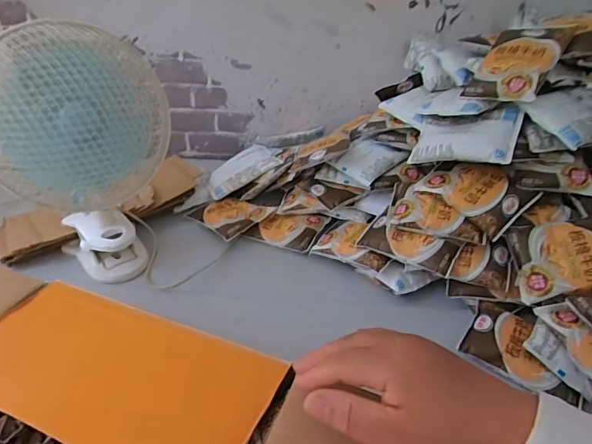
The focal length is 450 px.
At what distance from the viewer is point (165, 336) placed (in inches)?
16.99

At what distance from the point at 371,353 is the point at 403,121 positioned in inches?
18.16

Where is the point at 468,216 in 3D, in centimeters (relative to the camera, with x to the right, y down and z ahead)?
(21.5, -0.7, 56.5)

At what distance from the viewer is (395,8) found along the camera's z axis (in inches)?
30.48

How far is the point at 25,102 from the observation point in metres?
0.466

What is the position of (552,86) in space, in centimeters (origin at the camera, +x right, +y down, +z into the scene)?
(32.8, -17.3, 57.7)

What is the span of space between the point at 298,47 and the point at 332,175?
0.275 meters

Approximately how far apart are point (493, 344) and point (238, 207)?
427 mm

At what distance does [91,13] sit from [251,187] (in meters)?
0.427

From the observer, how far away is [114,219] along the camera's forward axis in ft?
2.077

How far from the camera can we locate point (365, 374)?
296 mm

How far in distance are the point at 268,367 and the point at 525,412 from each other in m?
0.199

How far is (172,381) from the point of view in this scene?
39.5 cm

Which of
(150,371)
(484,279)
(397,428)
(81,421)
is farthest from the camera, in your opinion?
(484,279)

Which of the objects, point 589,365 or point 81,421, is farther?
point 589,365

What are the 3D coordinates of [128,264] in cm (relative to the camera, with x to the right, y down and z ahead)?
(-23.8, 6.1, 64.5)

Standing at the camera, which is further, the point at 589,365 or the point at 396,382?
the point at 589,365

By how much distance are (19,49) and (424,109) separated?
1.631 ft

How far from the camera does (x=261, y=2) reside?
0.795 m

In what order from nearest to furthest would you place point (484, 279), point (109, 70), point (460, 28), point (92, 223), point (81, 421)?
point (81, 421) < point (109, 70) < point (484, 279) < point (92, 223) < point (460, 28)

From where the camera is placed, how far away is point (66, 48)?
19.12 inches

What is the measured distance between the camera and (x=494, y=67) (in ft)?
1.954
